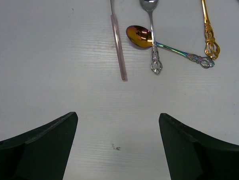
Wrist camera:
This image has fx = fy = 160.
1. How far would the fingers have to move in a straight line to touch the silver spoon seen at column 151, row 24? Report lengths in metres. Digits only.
0.200
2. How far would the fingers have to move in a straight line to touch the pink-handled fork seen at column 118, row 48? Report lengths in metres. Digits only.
0.165
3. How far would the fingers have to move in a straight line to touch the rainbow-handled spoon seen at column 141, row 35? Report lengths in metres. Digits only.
0.168
